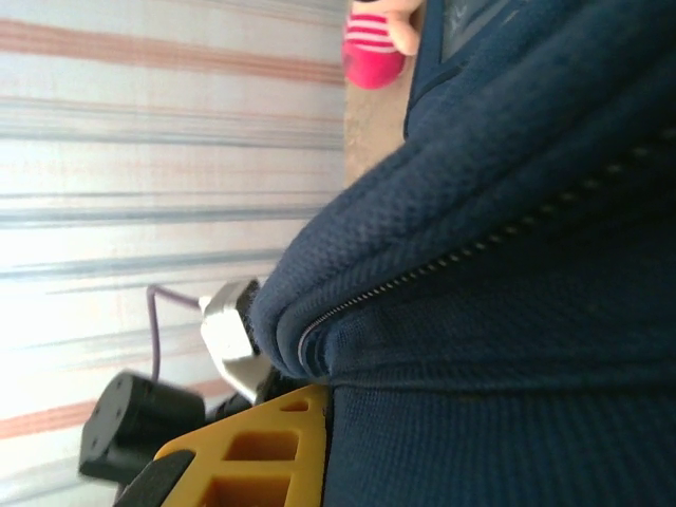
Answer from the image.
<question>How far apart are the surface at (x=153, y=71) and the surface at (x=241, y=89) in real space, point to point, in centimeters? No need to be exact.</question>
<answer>12 centimeters</answer>
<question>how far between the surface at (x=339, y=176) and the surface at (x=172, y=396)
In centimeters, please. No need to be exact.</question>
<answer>51 centimeters</answer>
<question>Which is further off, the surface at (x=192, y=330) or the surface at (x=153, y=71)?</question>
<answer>the surface at (x=192, y=330)</answer>
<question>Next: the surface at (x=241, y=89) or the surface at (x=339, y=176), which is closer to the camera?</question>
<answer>the surface at (x=241, y=89)</answer>
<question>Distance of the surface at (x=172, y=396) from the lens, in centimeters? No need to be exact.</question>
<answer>29 centimeters</answer>
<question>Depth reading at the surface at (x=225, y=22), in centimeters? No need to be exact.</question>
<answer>60 centimeters</answer>
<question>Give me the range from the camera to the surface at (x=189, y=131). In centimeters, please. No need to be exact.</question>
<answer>61 centimeters</answer>
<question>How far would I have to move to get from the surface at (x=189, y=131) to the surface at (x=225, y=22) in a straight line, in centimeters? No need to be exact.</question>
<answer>17 centimeters</answer>
